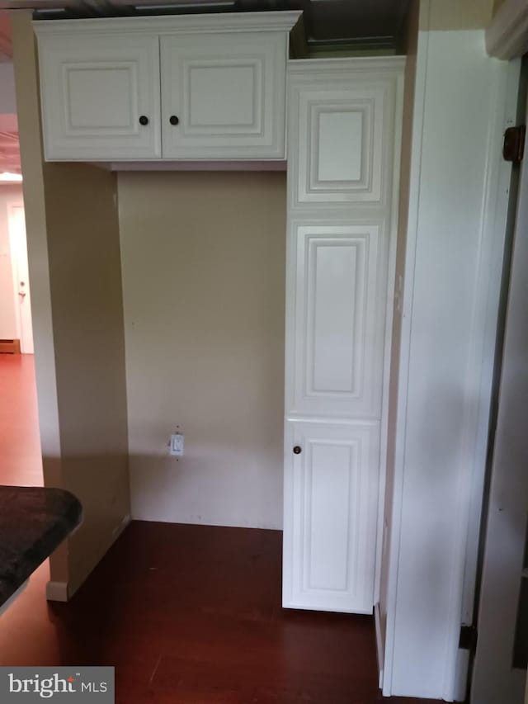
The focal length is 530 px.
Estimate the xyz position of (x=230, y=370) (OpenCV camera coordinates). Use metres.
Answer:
(-0.18, 0.10, 2.82)

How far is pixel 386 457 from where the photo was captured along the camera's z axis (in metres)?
2.05

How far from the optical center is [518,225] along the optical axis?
4.84ft

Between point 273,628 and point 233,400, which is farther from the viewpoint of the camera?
point 233,400

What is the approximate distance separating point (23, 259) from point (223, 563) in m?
5.99

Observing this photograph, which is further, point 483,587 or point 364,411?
point 364,411

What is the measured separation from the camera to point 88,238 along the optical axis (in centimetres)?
242

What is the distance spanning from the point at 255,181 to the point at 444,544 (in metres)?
1.84

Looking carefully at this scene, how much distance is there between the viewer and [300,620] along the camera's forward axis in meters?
2.22

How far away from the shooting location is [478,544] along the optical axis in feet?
5.77

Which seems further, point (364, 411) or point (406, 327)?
point (364, 411)

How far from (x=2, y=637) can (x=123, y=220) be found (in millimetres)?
1958

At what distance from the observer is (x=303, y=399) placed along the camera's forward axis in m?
2.09

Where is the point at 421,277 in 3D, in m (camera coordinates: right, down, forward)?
(0.49, -0.23, 1.64)

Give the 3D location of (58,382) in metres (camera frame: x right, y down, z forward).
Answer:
(-0.85, 0.13, 2.19)

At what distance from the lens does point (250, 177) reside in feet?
8.58

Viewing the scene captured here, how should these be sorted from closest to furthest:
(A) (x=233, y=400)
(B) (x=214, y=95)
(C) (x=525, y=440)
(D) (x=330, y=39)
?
1. (C) (x=525, y=440)
2. (B) (x=214, y=95)
3. (D) (x=330, y=39)
4. (A) (x=233, y=400)

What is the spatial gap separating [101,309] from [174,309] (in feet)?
1.30

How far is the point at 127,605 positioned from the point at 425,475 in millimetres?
1445

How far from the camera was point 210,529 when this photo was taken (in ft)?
9.62

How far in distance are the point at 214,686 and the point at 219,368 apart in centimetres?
146

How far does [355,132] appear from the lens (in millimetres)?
1896

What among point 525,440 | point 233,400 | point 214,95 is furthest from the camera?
point 233,400
